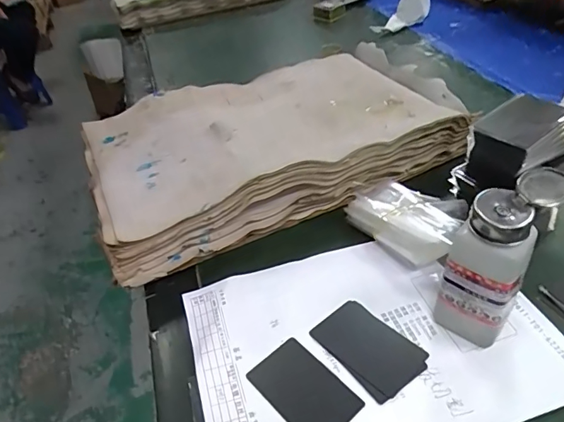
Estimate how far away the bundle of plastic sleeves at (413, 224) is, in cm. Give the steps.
Endpoints: (356, 194), (452, 243)
Real size ≈ 11.4 cm
Size in pixels = sqrt((452 - 356)^2 + (243 - 194)^2) = 108 px
Focal length ≈ 450 px
Distance from the camera = focal length * real size / size in pixels = 450 * 11.4 / 108 = 47.5 cm
